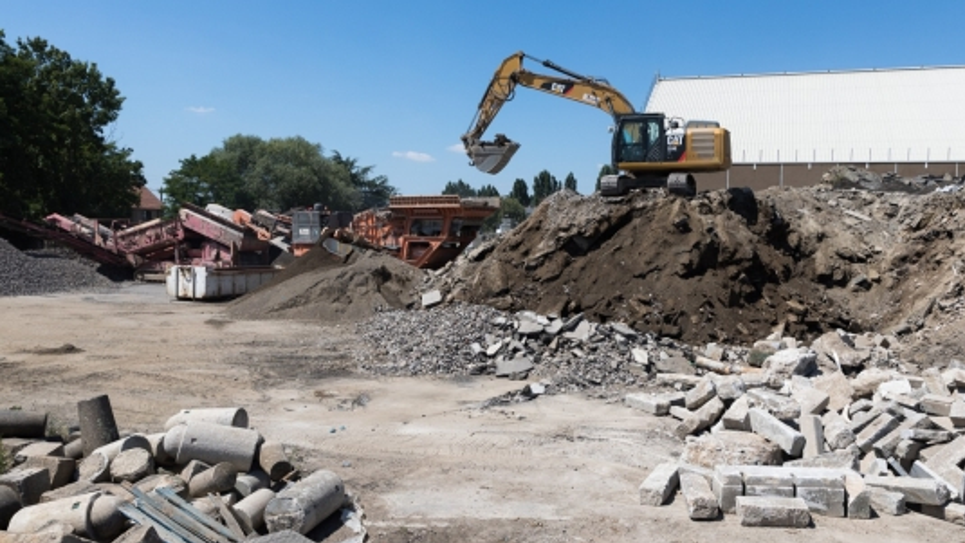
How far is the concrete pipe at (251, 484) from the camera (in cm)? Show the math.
Opposite edges: (234, 489), (267, 476)
Real size ≈ 28.7 cm
Size in the image = √((267 − 234)² + (489 − 476)²) = 35 px
Focal length ≈ 780 px
Distance from the camera = focal length × real size ÷ size in the image = 780 × 28.7 ÷ 35 = 639.6 cm
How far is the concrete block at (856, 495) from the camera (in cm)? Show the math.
Opposite edges: (856, 472), (859, 519)
Real size ≈ 38.2 cm
Size in the image = √((859 − 856)² + (519 − 472)²) = 47 px
Distance from the camera = focal length × real size ÷ size in the image = 780 × 38.2 ÷ 47 = 634.0 cm
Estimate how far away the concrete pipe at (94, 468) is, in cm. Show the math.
Opposite edges: (77, 467), (108, 467)
Real size ≈ 24.6 cm
Size in the image = 108 − 77 = 31 px
Distance from the camera = focal length × real size ÷ size in the image = 780 × 24.6 ÷ 31 = 619.0 cm
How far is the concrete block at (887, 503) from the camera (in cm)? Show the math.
Opposite edges: (869, 496), (906, 502)
Real size ≈ 31.1 cm
Size in the image = √((906 − 869)² + (502 − 496)²) = 37 px
Distance from the camera = focal length × real size ÷ size in the image = 780 × 31.1 ÷ 37 = 655.6 cm
